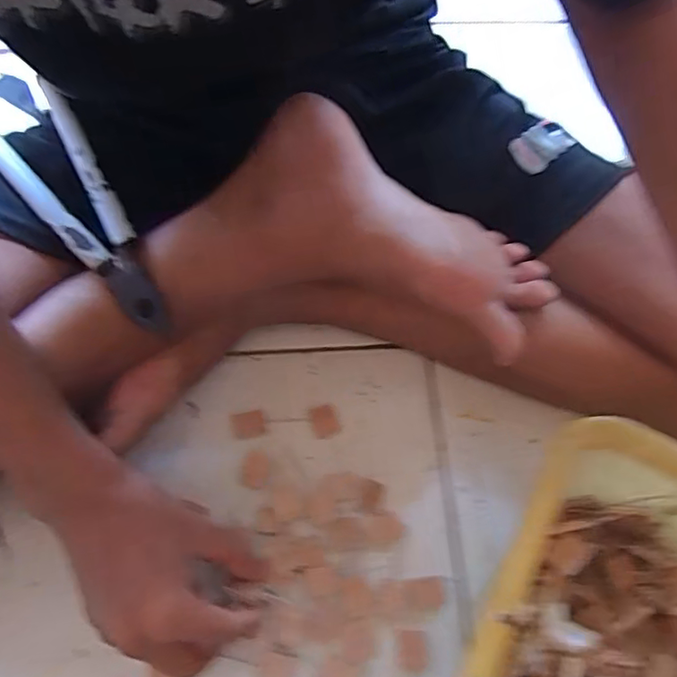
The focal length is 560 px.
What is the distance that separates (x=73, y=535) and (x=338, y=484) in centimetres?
18.5

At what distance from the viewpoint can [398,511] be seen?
42.1cm

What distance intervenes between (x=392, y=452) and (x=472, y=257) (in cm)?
16.2

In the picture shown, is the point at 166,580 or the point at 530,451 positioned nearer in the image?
the point at 166,580

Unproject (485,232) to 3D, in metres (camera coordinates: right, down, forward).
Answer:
(0.110, -0.079, 0.419)

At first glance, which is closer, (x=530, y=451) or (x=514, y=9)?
(x=530, y=451)

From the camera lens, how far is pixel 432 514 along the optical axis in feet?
1.39

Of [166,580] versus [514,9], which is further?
[514,9]

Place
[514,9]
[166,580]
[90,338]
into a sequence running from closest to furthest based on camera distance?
[166,580]
[90,338]
[514,9]

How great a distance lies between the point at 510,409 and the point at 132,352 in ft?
0.97

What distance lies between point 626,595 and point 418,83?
388 mm

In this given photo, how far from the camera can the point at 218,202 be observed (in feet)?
1.27

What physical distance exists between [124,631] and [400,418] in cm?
24.2

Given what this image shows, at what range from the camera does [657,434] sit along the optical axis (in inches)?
13.15

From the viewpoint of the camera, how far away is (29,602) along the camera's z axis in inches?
15.40

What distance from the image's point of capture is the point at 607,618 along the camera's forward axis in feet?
1.16

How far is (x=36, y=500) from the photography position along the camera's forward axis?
1.104ft

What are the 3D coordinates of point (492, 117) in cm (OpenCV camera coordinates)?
(12.1, -17.4, 44.0)

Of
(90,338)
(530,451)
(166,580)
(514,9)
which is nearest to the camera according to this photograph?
(166,580)

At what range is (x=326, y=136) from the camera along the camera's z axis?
379 millimetres

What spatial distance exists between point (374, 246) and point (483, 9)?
50.7cm

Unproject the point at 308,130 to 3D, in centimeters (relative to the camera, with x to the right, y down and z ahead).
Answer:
(-2.0, -14.2, 37.8)

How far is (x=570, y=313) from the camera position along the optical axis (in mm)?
407
